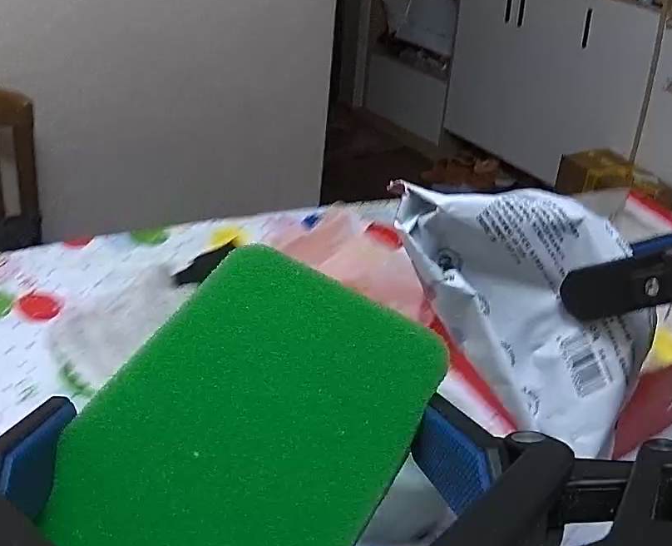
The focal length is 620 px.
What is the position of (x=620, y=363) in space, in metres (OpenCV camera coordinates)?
(0.099, 0.031, 0.198)

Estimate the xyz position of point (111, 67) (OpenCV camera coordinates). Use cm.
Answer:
(-44.6, -41.7, 115.4)

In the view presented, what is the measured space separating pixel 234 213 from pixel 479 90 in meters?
1.543

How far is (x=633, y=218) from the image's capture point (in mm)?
624

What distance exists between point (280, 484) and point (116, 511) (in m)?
0.034

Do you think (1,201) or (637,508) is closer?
(637,508)

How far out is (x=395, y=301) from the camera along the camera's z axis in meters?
0.473

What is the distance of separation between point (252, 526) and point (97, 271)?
49.9cm

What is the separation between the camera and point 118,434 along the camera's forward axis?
124mm

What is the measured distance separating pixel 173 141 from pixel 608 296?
125.0 centimetres

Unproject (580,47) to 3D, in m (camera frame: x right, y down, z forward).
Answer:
(0.935, -0.820, 2.102)

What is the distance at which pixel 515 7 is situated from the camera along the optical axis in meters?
2.296

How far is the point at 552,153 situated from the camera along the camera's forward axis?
235.5 centimetres

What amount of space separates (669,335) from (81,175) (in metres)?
1.131

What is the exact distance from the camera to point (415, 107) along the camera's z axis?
298.5 cm

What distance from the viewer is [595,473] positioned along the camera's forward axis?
9.5 centimetres

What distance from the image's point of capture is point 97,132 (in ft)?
3.951

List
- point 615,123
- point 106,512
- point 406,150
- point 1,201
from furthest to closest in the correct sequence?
point 406,150, point 615,123, point 1,201, point 106,512

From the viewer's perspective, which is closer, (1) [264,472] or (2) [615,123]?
(1) [264,472]

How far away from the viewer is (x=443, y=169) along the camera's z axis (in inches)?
108.47

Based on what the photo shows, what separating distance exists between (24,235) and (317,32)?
800mm

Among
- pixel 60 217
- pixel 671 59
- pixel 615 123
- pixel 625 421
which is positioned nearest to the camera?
pixel 625 421

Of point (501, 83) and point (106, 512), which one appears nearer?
point (106, 512)
